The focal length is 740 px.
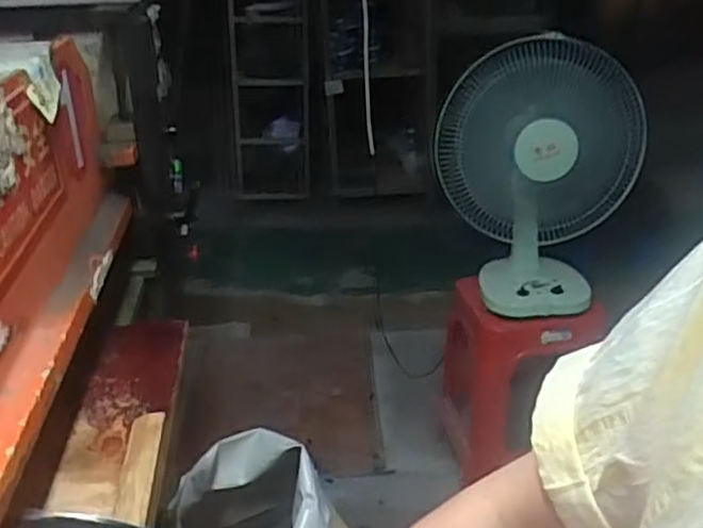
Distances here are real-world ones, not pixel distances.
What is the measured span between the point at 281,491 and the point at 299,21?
6.267 feet

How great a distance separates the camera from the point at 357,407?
7.241 ft

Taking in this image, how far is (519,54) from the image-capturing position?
1.292 metres

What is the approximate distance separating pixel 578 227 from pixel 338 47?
1.234m

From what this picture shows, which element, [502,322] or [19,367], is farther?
[502,322]

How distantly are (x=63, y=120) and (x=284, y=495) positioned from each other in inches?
34.14

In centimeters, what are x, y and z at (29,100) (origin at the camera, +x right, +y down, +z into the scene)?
(-31.9, -16.2, 73.1)

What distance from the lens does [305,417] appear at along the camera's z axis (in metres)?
2.121

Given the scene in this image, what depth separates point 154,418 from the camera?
0.733 metres

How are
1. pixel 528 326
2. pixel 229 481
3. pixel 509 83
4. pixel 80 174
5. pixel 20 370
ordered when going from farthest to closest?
pixel 528 326 > pixel 509 83 > pixel 229 481 > pixel 80 174 > pixel 20 370

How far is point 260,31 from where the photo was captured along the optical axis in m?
2.727

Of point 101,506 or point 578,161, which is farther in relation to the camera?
point 578,161

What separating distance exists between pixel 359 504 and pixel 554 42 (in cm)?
116.2

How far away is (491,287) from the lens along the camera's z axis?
1.567 m

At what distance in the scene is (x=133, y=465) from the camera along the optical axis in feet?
2.214

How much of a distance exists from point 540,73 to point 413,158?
5.060ft

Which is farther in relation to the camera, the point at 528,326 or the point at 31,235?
the point at 528,326

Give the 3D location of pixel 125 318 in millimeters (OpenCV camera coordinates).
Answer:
(-327, 79, 1067)

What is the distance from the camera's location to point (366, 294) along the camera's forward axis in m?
2.497

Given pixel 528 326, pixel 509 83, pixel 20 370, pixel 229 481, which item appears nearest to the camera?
pixel 20 370

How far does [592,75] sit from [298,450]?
0.837 metres

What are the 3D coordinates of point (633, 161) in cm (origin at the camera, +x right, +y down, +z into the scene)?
(53.4, -19.5, 140.1)

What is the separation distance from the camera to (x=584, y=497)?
33.3 cm
